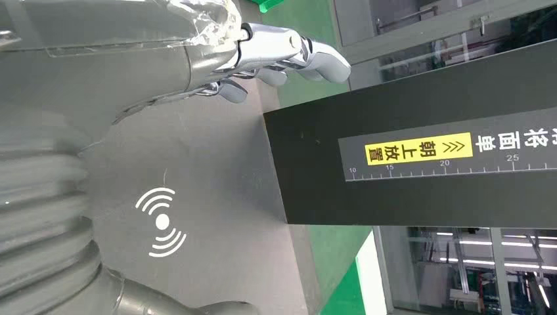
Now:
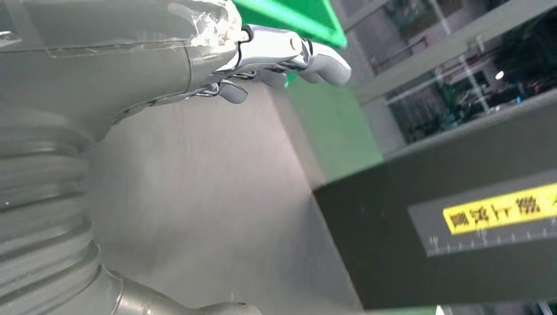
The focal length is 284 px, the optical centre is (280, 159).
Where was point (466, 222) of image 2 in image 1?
[380, 157]
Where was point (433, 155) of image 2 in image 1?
[368, 94]
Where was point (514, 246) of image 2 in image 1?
[410, 180]
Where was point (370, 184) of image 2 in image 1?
[313, 114]
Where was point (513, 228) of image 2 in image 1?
[413, 166]
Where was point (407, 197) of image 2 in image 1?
[340, 129]
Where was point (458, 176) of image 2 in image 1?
[384, 117]
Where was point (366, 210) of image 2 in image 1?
[305, 137]
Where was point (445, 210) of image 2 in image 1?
[366, 145]
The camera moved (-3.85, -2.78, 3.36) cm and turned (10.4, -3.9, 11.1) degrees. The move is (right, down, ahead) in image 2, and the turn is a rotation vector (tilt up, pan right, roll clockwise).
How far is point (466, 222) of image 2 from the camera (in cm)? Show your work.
Same point in image 1: (380, 157)
Lens distortion: small
Without the rotation = (380, 157) rotated by (-10.4, 3.9, -11.1) degrees = (406, 187)
Disparity in x = 406 - 466 = -60 px
Pixels from centre = 406 - 280 = 126 px
Depth = (focal length · move right - pixels from centre · move ahead) / disparity = (284 · (-3.85) - 126 · 3.36) / (-60) = (-1093.4 - 423.36) / (-60) = -1516.76 / (-60) = 25.3 cm
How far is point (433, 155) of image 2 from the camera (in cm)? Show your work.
Same point in image 1: (368, 94)
Lens distortion: small
Without the rotation = (368, 94) rotated by (-10.4, 3.9, -11.1) degrees = (377, 128)
Disparity in x = 377 - 433 = -56 px
Pixels from centre = 377 - 280 = 97 px
Depth = (focal length · move right - pixels from centre · move ahead) / disparity = (284 · (-3.85) - 97 · 3.36) / (-56) = (-1093.4 - 325.92) / (-56) = -1419.32 / (-56) = 25.3 cm
